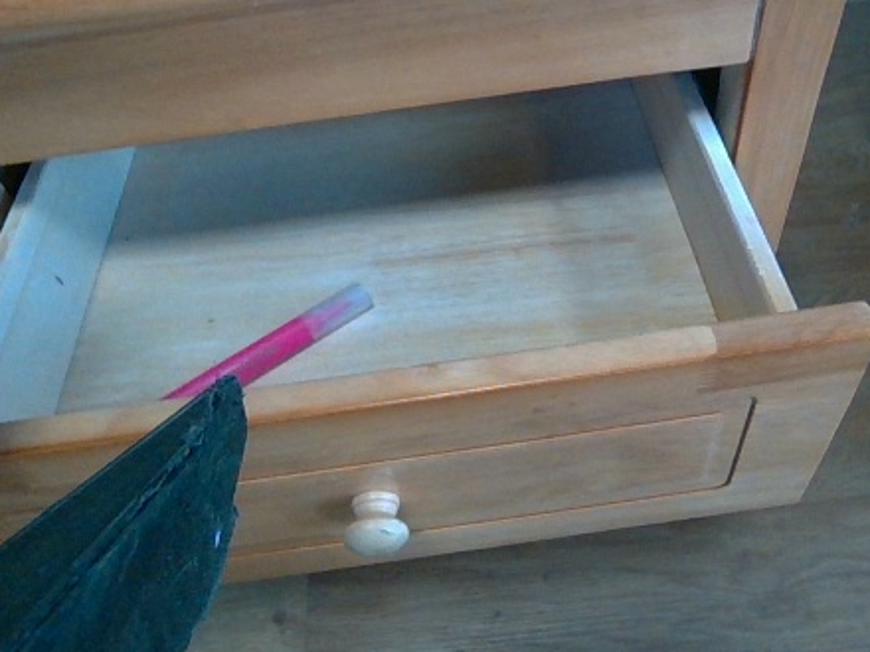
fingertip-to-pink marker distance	12.6 inches
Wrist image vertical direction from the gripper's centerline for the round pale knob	down
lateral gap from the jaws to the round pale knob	2.0 inches to the left
